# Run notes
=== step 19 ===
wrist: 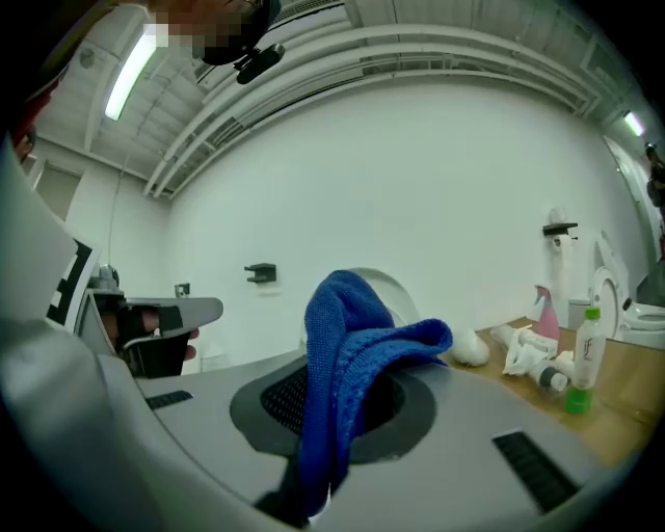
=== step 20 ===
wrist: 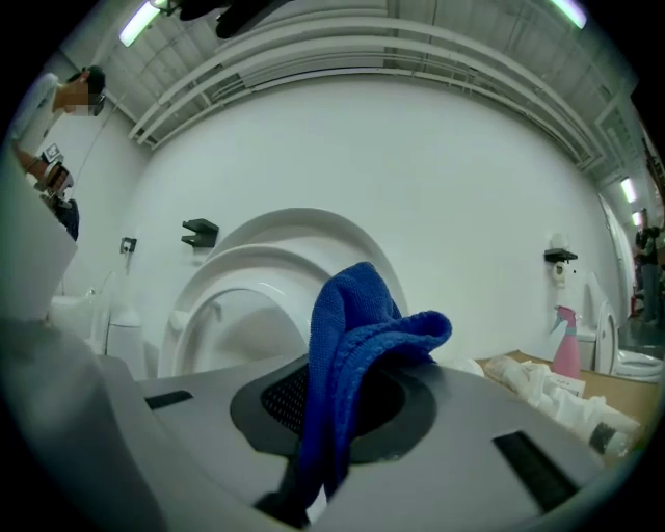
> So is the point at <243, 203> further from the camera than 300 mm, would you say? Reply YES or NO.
YES.
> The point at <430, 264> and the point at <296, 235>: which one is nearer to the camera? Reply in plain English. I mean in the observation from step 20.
Looking at the point at <430, 264> and the point at <296, 235>, what sits nearer the lens is the point at <296, 235>.
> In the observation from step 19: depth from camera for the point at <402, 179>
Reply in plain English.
The estimated depth of the point at <402, 179> from the camera is 766 mm.
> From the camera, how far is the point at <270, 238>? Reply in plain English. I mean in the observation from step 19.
The range from the camera to the point at <270, 238> is 974 mm.
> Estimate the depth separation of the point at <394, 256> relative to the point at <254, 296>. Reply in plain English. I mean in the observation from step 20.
Compared with the point at <254, 296>, the point at <394, 256> is farther from the lens by 280 mm.
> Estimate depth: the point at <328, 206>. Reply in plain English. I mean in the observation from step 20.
The distance from the camera to the point at <328, 206> is 583 mm.
